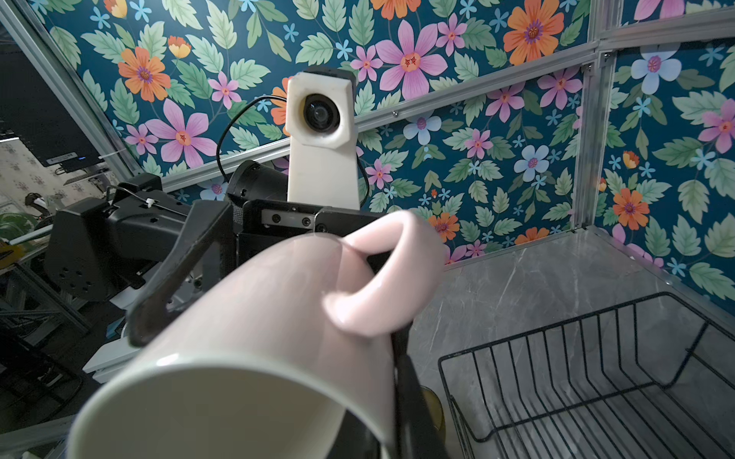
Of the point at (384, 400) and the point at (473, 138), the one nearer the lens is the point at (384, 400).
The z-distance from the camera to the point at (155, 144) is 58 centimetres.
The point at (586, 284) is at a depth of 53 centimetres.
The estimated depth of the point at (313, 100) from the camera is 14 centimetres.
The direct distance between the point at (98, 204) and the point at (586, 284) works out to 76 centimetres.
